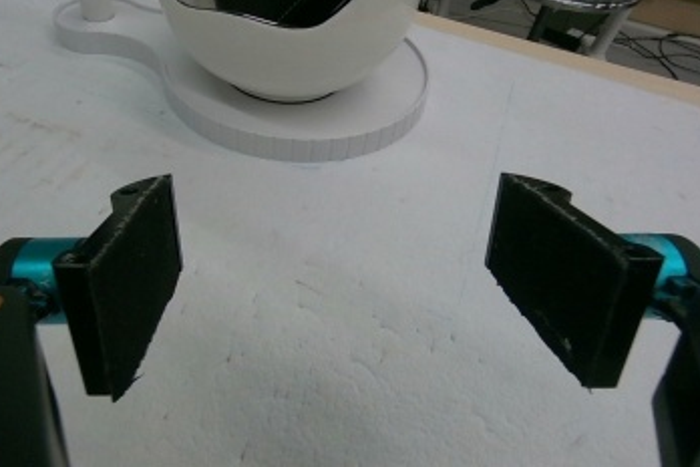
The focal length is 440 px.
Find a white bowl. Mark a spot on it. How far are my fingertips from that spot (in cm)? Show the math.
Where the fingertips would meet: pixel (333, 250), depth ≈ 11.2 cm
White bowl: pixel (286, 63), depth ≈ 19.8 cm
Forward = object depth − fingertip depth = 19.8 − 11.2 = 8.6 cm
Right of the fingertips ≈ -1.5 cm
Down from the fingertips ≈ -8.0 cm
Total distance = √(forward² + right² + down²) = √(8.6² + (-1.5)² + (-8.0)²) = 11.8 cm
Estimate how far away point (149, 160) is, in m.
0.226
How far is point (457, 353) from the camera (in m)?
0.168
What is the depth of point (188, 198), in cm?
21.0
